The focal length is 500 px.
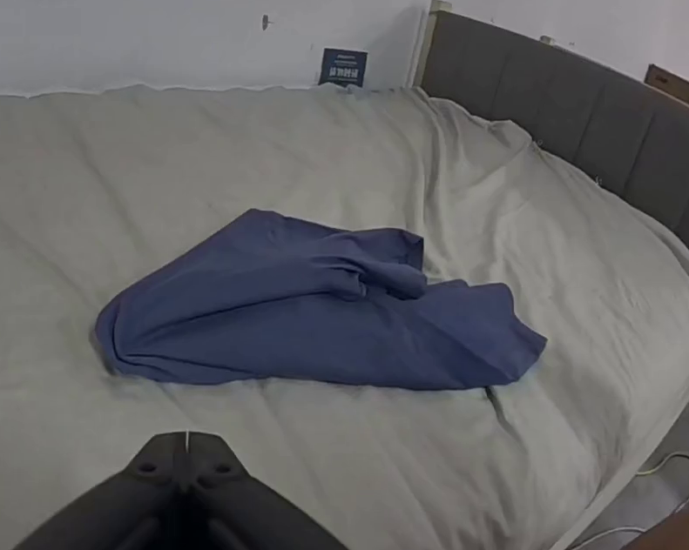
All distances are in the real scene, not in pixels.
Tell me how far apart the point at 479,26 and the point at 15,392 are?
1505mm

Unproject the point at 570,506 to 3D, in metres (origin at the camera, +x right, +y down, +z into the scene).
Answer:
(0.231, 0.218, 0.426)

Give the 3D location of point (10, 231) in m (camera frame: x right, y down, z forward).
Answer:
(-0.374, -0.045, 0.466)

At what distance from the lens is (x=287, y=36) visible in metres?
1.32

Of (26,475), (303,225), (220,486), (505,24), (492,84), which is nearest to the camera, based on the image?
(220,486)

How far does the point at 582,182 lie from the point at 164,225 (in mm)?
982

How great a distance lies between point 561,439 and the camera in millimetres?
486

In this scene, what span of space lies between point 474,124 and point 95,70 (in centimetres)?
102.6

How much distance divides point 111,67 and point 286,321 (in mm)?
979

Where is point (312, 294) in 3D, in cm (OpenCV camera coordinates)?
(-3.1, 1.9, 48.9)

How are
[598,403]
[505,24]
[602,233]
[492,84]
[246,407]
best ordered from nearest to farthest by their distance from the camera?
[246,407]
[598,403]
[602,233]
[492,84]
[505,24]

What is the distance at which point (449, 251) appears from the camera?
728mm

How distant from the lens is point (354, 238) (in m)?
0.64

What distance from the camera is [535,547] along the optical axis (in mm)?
382

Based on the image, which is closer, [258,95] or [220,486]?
[220,486]

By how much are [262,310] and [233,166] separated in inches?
15.12

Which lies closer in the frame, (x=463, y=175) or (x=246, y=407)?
(x=246, y=407)

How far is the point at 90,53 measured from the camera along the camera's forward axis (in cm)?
101.3

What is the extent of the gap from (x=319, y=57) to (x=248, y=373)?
4.110 feet

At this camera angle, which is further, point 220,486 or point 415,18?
point 415,18

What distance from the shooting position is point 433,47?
151.9 cm

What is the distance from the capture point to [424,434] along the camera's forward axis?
0.44m

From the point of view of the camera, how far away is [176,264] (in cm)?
50.0
